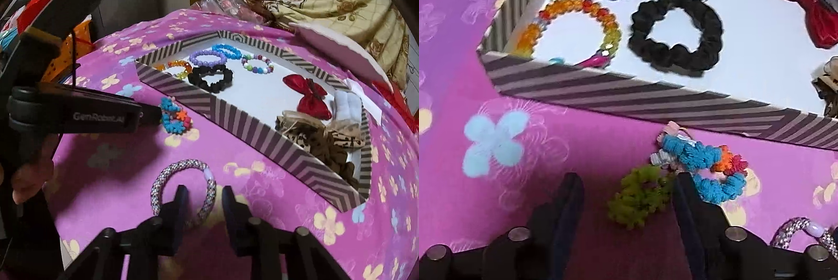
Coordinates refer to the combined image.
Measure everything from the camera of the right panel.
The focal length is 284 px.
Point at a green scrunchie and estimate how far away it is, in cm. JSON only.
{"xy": [638, 197], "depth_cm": 12.5}
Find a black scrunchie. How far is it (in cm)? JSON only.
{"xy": [675, 33], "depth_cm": 18.2}
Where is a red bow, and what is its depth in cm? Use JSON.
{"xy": [804, 1], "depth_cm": 21.9}
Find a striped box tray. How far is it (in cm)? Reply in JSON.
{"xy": [628, 93], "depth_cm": 12.6}
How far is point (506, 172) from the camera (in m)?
0.13
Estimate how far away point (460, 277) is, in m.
0.06
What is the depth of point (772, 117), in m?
0.12
